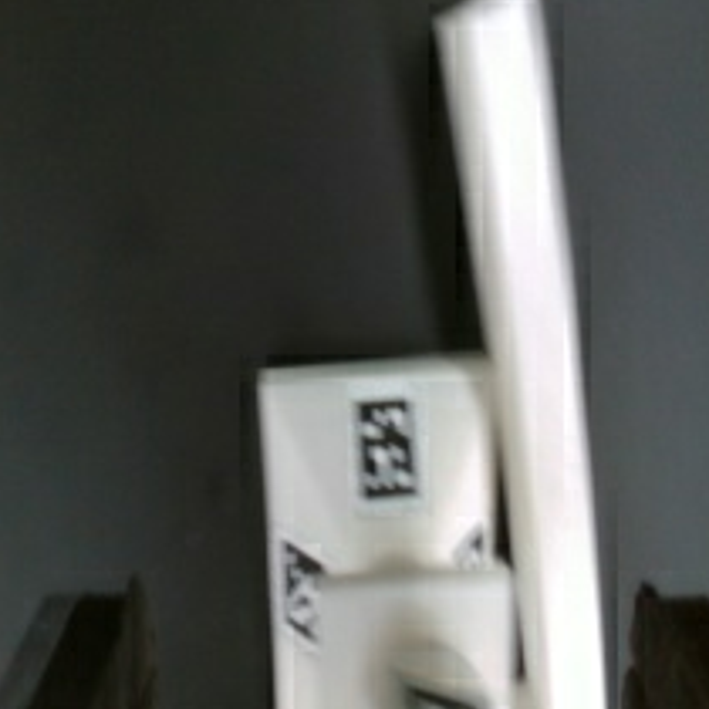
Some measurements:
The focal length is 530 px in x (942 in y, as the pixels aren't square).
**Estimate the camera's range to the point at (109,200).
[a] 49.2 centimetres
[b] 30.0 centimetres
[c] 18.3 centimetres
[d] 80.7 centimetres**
[c]

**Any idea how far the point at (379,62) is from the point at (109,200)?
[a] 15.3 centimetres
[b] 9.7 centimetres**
[b]

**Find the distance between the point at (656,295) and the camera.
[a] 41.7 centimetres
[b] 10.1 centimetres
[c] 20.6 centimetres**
[c]

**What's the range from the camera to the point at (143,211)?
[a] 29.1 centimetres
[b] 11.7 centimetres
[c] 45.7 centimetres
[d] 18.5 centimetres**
[d]

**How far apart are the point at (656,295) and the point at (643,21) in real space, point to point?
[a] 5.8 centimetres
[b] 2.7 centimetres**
[a]

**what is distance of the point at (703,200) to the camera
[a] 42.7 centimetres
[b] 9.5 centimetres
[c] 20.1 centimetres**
[c]

